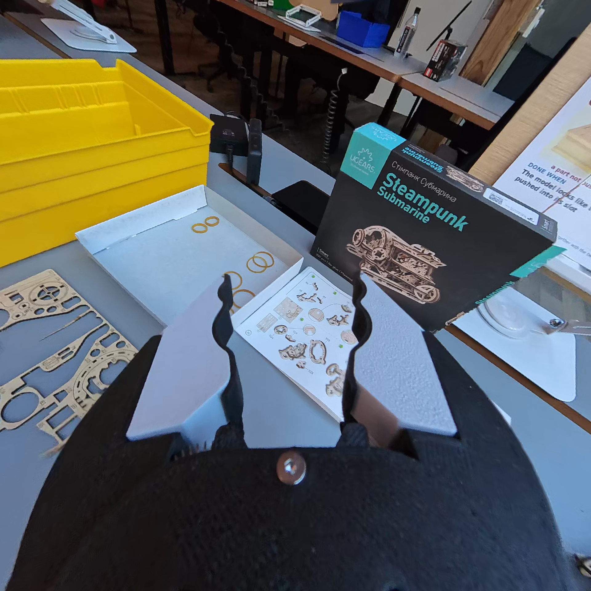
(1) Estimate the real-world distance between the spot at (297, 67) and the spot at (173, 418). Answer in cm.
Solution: About 278.8 centimetres.
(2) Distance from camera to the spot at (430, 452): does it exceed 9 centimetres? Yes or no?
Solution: no
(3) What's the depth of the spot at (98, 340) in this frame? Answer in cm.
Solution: Roughly 23.3 centimetres.
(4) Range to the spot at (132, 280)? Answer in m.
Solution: Looks like 0.280 metres.
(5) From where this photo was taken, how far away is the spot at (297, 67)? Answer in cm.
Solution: About 206.9 centimetres.
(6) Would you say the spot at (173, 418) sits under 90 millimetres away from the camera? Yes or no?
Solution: yes
